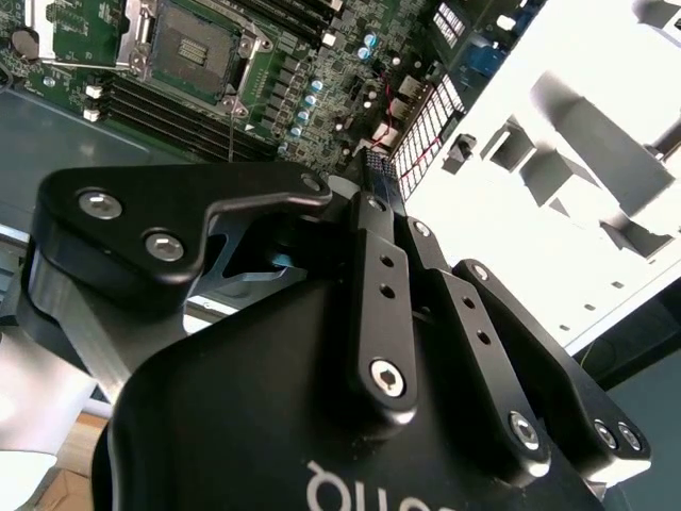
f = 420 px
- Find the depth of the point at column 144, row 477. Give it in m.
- 0.050 metres
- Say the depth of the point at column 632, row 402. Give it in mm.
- 1752 millimetres
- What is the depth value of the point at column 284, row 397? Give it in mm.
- 66 millimetres
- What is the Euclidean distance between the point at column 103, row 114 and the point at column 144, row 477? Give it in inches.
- 14.0 inches
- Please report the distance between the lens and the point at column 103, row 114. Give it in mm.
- 335 millimetres
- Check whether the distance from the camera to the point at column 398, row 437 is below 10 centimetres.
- Yep
